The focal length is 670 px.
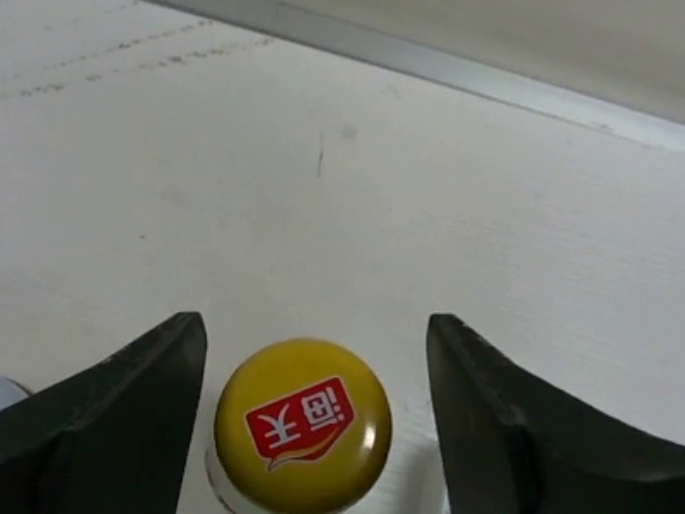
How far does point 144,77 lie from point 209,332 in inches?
5.68

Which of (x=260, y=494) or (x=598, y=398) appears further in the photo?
(x=598, y=398)

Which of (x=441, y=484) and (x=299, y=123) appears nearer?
(x=441, y=484)

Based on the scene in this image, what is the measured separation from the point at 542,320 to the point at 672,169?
122mm

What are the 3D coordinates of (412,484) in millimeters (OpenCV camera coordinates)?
(32, 103, 303)

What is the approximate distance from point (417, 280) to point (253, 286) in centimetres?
8.1

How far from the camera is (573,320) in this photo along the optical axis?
1.105ft

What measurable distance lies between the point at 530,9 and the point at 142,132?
0.216 metres

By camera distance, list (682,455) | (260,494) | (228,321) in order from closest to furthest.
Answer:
(682,455) < (260,494) < (228,321)

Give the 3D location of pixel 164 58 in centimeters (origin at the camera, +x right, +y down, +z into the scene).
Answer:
(-9.6, -10.8, 36.0)

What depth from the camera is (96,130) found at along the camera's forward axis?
342mm

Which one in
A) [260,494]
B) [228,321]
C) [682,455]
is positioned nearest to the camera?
[682,455]

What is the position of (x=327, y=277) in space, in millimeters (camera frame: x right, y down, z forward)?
(-8, 10, 330)

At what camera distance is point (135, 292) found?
1.040 ft

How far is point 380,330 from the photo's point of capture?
324mm

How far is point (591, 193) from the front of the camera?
14.25 inches

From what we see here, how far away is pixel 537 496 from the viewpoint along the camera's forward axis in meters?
0.070

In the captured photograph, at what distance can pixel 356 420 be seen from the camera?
0.402 ft

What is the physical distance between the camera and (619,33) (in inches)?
13.86

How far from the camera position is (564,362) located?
1.080 feet

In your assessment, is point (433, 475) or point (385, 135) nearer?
point (433, 475)

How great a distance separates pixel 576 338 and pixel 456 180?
10.2 cm
